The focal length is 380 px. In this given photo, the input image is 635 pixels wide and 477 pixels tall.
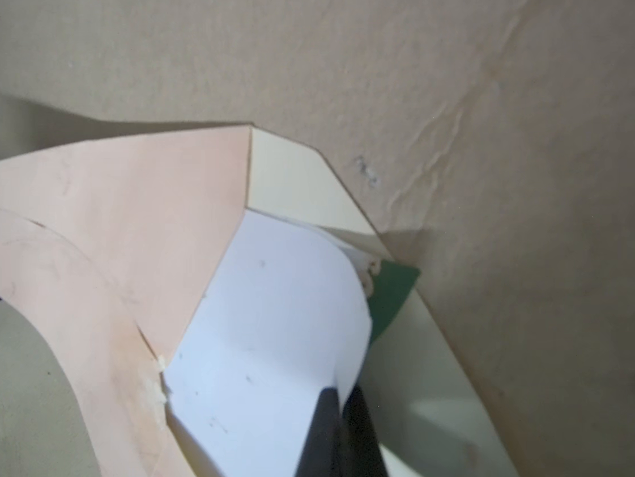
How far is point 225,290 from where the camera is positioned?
0.11m

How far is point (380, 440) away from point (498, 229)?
59 millimetres

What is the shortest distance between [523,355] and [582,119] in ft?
0.14

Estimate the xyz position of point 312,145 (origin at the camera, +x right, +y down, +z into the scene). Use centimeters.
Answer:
(-0.1, -1.9, 8.2)

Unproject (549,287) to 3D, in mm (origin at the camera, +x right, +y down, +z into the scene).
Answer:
(42, 8, 68)

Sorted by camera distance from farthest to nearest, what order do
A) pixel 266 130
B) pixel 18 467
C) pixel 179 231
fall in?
pixel 18 467
pixel 179 231
pixel 266 130

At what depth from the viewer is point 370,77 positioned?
7.1 cm

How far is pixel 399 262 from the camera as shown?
81mm

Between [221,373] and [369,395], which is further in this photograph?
[221,373]

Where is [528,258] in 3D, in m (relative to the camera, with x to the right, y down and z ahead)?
(0.039, 0.003, 0.068)

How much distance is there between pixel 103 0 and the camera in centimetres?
9.7

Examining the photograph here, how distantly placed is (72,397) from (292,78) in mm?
171

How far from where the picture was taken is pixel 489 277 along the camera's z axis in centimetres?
7.3

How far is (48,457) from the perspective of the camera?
0.22 m

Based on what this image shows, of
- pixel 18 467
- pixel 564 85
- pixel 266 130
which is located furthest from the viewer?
pixel 18 467

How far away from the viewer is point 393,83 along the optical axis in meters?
0.07

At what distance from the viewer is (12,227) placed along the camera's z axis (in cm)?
13.7

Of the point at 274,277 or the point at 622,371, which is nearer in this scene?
the point at 622,371

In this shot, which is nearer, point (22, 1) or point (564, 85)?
point (564, 85)

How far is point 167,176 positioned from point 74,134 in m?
0.04

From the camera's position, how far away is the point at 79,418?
0.18 m
